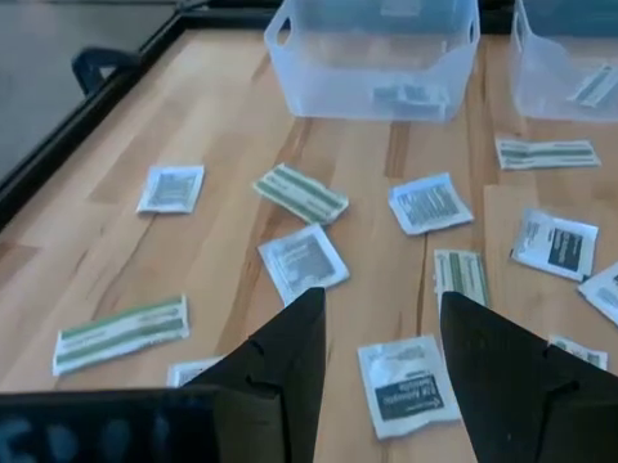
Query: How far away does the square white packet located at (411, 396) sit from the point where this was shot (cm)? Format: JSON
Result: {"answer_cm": 24.6}
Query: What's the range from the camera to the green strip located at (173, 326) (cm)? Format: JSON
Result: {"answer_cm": 28.6}
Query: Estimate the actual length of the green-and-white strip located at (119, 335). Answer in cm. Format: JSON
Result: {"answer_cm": 8.9}
